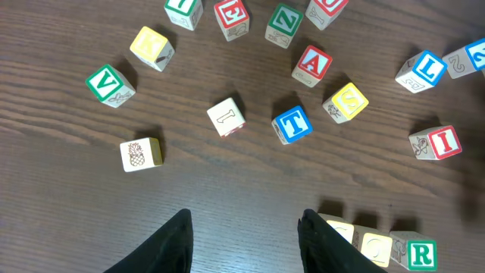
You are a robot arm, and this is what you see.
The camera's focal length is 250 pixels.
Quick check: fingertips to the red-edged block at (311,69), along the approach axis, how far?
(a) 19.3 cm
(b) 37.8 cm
a
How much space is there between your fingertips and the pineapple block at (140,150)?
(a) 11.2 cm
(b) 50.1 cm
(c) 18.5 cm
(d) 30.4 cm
c
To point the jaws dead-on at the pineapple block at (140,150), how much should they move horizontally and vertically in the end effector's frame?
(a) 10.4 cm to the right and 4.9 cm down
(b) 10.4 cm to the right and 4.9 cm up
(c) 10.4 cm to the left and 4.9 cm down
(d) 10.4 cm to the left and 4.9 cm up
c
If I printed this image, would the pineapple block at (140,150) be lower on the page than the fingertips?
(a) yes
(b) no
b
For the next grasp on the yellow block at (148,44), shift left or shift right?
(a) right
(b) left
b
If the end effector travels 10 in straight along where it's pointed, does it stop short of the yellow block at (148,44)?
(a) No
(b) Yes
a
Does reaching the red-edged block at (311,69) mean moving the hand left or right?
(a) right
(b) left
a
